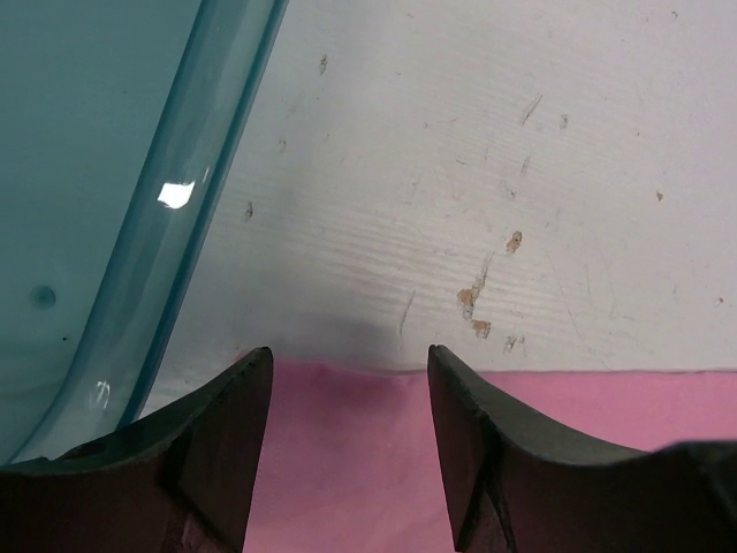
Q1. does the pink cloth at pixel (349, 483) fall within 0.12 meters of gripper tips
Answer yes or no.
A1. Yes

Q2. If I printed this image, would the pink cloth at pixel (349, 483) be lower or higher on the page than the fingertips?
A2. Lower

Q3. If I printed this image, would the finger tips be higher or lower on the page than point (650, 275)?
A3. Lower

